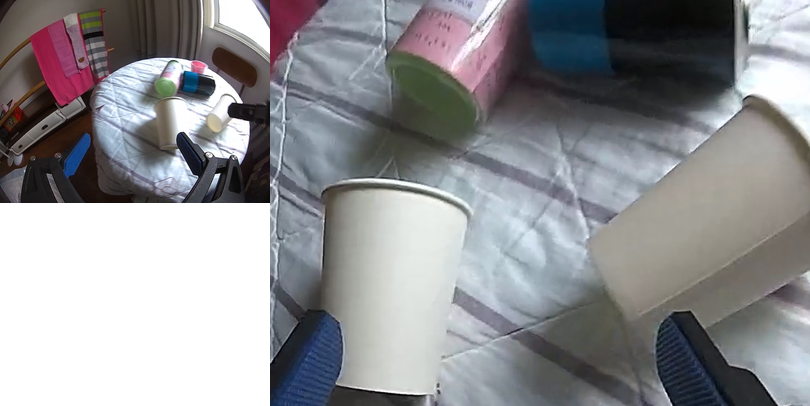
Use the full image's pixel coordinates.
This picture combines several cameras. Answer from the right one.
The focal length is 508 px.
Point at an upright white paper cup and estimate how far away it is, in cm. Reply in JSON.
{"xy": [392, 284], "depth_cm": 20.5}
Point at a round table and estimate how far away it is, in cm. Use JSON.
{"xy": [793, 365], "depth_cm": 17.2}
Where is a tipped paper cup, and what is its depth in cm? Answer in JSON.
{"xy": [720, 234], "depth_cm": 15.7}
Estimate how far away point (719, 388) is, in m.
0.083
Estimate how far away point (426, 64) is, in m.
0.257
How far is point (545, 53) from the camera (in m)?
0.265
